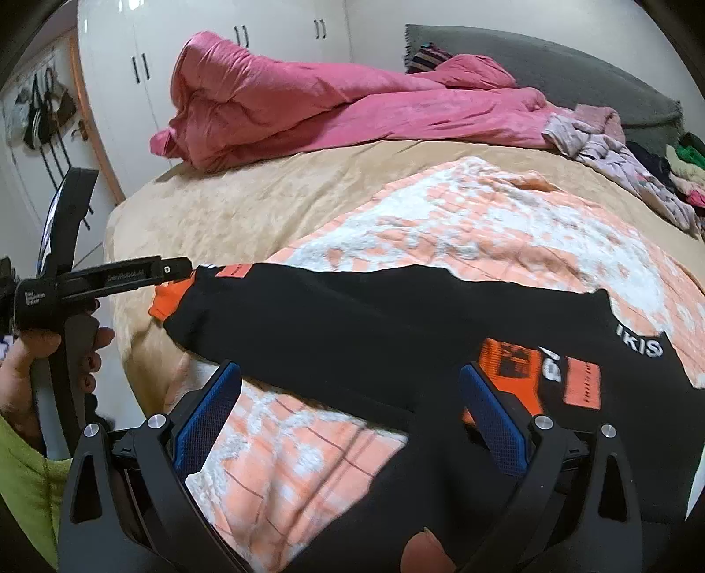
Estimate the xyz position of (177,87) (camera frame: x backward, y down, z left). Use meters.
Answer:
(-0.448, -0.533, 0.455)

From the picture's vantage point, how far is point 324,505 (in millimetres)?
135

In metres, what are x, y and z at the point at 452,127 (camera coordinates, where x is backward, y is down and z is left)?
(-0.626, -0.459, -0.289)

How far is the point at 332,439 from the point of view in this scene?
16.3 centimetres

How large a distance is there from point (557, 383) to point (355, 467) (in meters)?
0.168

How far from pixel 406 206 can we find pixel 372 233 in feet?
0.309

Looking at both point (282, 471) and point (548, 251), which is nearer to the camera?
point (282, 471)

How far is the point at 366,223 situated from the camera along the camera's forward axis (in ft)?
1.110

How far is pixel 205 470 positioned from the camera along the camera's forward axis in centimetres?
15.7

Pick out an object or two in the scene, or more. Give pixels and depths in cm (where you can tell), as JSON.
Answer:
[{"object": "grey headboard", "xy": [551, 66]}, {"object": "garment", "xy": [375, 326], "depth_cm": 21.9}]

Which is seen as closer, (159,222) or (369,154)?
(159,222)

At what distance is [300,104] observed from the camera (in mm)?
563

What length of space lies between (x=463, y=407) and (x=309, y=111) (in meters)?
0.727

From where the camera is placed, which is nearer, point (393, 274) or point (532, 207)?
point (393, 274)

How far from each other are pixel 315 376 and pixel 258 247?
218mm

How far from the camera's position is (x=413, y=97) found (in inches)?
26.36

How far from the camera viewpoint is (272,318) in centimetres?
23.9

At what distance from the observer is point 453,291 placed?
230mm
